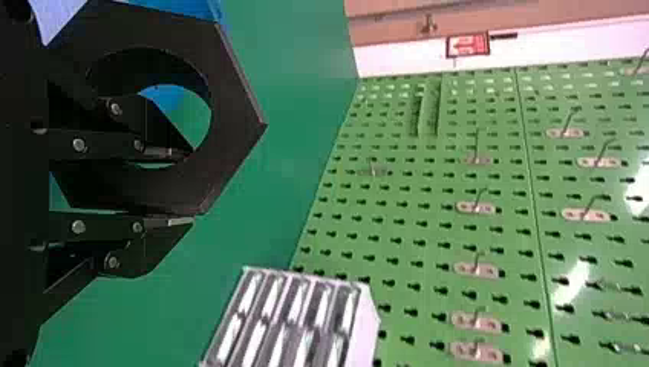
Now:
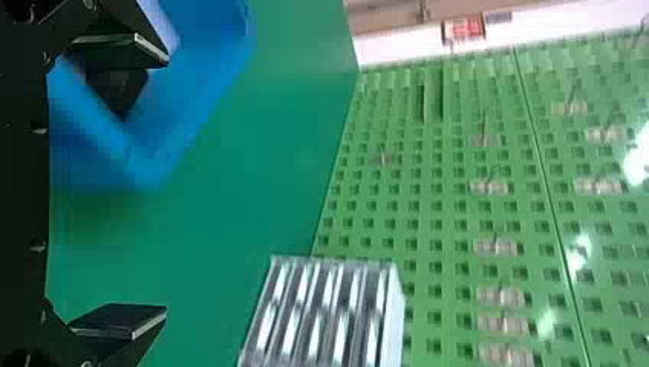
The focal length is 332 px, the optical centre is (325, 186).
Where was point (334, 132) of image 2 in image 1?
[326, 141]
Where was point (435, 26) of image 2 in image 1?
[440, 42]
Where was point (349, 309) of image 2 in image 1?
[315, 327]
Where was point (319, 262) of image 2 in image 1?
[291, 277]
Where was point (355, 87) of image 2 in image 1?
[353, 98]
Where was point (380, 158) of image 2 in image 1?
[370, 171]
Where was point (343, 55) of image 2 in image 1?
[343, 65]
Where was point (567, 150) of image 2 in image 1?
[558, 178]
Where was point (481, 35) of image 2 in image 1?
[485, 54]
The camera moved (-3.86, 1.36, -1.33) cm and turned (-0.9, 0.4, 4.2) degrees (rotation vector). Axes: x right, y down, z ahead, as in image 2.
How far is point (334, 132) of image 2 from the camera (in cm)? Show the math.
In image 1: (326, 141)
Lens distortion: small
Corrected for the turn = (326, 141) rotated by (0.9, -0.4, -4.2) degrees = (320, 136)
Shift in x = 320 - 334 = -14 px
Pixels from centre = 320 - 325 = -5 px
Depth = (focal length · move right - pixels from centre · move ahead) / shift = (332 · (-3.86) - (-5) · (-1.33)) / (-14) = (-1281.52 - 6.65) / (-14) = -1288.17 / (-14) = 92.0 cm
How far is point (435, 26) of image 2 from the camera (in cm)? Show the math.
In image 1: (440, 42)
Lens distortion: small
Corrected for the turn = (440, 42) rotated by (0.9, -0.4, -4.2) degrees = (427, 28)
Shift in x = 427 - 435 = -8 px, too small to triangulate
Depth ≈ 147.2 cm
